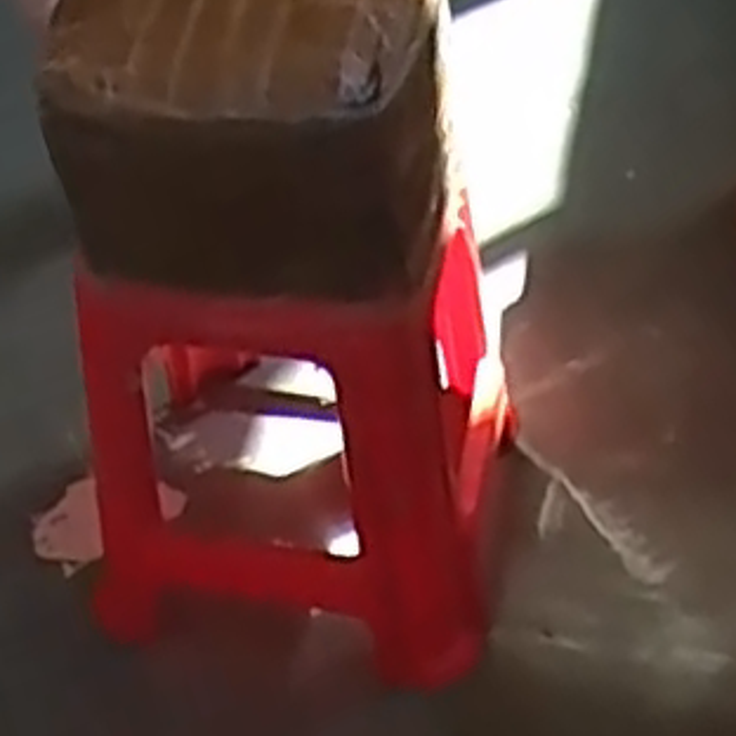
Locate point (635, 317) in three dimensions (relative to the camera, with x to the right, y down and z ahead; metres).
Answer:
(0.303, -0.058, 1.568)

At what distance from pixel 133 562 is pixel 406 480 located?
0.943 ft

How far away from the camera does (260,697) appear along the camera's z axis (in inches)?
49.78

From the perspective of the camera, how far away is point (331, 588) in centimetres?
124.9

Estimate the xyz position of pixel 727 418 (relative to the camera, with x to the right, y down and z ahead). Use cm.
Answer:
(37.5, 5.2, 145.6)

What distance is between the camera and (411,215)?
95.1 centimetres

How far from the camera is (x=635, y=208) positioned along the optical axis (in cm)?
168.2

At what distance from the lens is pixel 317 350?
3.408 ft

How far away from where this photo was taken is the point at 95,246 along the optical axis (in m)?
0.97

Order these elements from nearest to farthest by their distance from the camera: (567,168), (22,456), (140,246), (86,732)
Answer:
1. (140,246)
2. (86,732)
3. (22,456)
4. (567,168)

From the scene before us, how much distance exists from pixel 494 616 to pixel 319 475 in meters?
0.24

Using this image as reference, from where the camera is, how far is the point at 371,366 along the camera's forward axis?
1.06 metres

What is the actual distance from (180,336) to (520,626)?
45.7cm

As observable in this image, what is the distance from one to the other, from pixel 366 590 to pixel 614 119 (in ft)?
2.84

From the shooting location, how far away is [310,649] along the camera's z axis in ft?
4.13

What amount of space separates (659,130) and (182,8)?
3.330 ft

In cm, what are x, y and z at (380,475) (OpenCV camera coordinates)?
(1.1, 9.0, 115.5)

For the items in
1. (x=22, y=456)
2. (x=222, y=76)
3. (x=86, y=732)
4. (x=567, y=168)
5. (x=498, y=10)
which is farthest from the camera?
(x=498, y=10)

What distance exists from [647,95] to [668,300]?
41.1 centimetres

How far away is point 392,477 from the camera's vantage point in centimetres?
115.8

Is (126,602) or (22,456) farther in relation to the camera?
(22,456)

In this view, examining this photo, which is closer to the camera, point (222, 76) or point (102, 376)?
point (222, 76)

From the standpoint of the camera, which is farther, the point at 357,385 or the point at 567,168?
the point at 567,168
